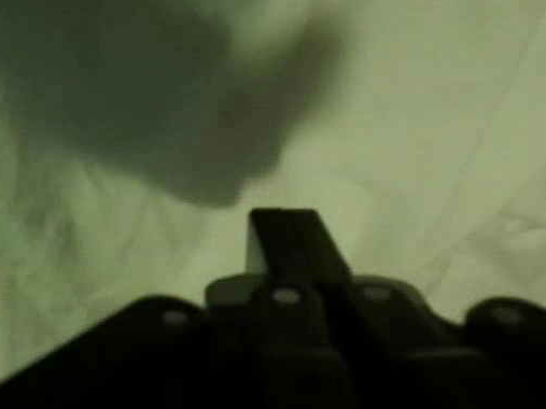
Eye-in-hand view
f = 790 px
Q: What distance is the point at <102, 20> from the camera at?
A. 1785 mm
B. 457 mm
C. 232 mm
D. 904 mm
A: C
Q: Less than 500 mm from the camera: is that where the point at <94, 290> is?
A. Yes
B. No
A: A
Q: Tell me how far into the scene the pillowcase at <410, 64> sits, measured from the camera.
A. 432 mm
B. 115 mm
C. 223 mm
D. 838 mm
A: C
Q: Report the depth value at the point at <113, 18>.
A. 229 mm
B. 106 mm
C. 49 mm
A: A
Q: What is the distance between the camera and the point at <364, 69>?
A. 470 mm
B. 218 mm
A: B
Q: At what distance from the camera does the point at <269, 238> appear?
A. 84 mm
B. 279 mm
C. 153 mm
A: C
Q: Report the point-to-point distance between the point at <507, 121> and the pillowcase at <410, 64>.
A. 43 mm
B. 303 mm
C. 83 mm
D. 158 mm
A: A
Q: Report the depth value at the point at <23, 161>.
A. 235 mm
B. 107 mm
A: A
